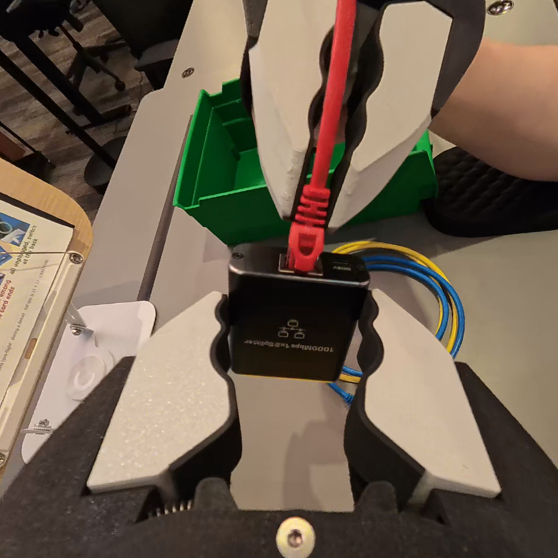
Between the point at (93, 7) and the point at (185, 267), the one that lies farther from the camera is the point at (93, 7).
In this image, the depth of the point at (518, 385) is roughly 10.5in.
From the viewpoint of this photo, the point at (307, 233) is 4.4in away.
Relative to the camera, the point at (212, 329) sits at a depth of 4.0in.
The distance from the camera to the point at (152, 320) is 18.1in.
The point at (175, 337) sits 3.9in from the camera.
